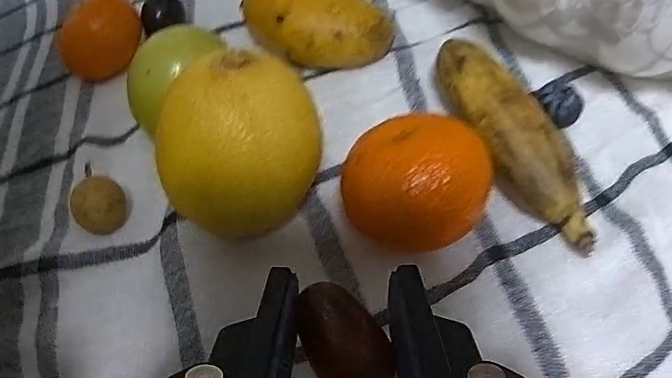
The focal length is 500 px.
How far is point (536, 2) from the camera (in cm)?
18.4
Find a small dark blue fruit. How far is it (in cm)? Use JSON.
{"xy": [562, 104], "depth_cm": 19.4}
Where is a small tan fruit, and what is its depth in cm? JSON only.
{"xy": [98, 205], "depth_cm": 16.5}
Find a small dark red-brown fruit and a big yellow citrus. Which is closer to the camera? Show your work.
Small dark red-brown fruit: at (345, 355), depth: about 10.4 cm
Big yellow citrus: at (238, 144), depth: about 13.5 cm
Depths: 10.4 < 13.5
Closer: small dark red-brown fruit
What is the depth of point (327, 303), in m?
0.11
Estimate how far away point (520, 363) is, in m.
0.14
